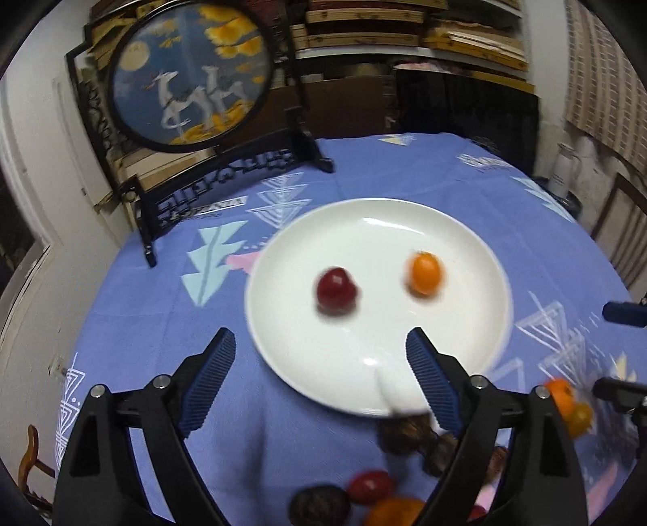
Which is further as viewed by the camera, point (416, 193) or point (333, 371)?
point (416, 193)

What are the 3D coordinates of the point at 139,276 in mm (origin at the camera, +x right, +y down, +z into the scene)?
(-290, 18, 323)

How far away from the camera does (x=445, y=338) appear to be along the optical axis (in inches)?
7.67

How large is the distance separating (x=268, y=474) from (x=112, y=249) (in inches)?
56.67

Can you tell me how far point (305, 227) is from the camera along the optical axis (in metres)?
0.292

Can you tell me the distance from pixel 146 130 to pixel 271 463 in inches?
18.29

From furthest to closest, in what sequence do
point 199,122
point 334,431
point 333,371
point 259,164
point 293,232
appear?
point 259,164, point 199,122, point 293,232, point 333,371, point 334,431

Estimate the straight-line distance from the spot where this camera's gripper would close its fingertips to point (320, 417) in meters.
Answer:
0.093

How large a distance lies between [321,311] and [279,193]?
0.273 metres

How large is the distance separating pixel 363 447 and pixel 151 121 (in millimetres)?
496

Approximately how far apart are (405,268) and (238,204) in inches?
12.30

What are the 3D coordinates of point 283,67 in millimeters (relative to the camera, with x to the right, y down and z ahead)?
(-69, -377, 358)

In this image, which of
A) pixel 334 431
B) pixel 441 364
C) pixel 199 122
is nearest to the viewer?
pixel 441 364

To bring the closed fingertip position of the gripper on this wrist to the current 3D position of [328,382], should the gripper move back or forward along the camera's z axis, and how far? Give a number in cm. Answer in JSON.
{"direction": "forward", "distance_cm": 4.6}

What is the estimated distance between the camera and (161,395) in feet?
0.197

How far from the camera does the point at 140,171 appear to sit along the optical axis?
1001 mm

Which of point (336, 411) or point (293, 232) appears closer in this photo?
point (336, 411)

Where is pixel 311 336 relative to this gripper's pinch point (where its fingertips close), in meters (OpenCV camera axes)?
(-0.007, 0.028, 0.085)

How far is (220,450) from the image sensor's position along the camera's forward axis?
0.151 meters

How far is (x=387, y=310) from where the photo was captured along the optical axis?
0.226 meters

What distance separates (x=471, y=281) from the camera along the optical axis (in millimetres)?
227

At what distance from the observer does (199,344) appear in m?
0.229

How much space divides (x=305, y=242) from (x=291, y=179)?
234mm

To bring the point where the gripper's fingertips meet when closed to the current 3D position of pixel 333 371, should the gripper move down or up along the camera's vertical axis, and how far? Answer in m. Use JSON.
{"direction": "down", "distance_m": 0.051}

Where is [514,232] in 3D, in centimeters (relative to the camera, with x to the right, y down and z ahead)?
(28.2, -4.8, 27.7)

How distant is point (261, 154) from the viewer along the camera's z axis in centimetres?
44.2

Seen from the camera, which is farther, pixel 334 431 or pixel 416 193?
pixel 416 193
